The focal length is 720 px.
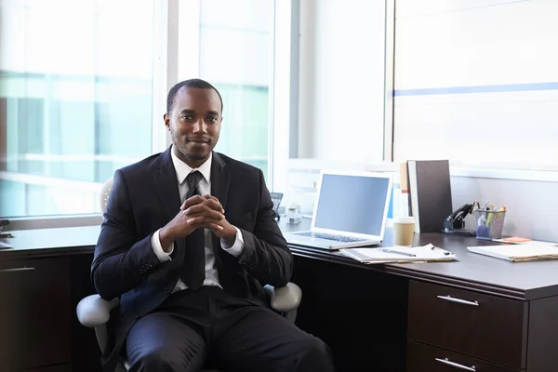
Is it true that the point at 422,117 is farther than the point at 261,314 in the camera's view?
Yes

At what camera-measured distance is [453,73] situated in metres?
3.26

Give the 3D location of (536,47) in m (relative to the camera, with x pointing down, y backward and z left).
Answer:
(-0.56, -2.93, -1.04)

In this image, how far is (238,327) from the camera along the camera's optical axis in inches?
87.7

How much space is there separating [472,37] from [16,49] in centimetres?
193

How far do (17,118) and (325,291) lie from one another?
4.72 feet

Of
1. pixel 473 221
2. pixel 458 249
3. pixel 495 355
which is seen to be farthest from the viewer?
pixel 473 221

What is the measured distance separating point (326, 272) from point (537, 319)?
1.10 metres

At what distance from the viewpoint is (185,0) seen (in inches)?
137

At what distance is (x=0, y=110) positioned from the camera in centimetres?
287

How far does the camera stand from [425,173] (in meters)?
3.01

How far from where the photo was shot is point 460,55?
3230mm

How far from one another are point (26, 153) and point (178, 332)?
1.27m

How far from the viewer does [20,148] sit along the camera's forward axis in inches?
117

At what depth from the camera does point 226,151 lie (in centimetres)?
387

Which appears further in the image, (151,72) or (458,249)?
(151,72)

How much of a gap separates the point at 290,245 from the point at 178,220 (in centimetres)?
63

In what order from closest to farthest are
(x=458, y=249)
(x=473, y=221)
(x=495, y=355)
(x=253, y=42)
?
(x=495, y=355), (x=458, y=249), (x=473, y=221), (x=253, y=42)

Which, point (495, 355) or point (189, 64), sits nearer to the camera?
point (495, 355)

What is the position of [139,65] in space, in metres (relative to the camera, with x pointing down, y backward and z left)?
(-0.56, -3.35, 0.64)

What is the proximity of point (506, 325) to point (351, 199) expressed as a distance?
3.32ft

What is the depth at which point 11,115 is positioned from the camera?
115 inches

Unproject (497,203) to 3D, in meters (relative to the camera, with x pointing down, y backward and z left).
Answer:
(0.07, -3.01, -0.91)
